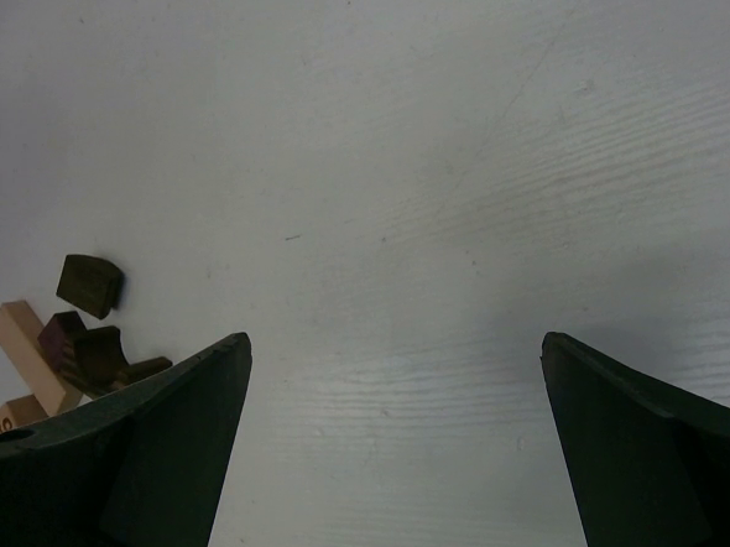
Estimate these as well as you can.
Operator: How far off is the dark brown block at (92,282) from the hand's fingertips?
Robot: ~0.231 m
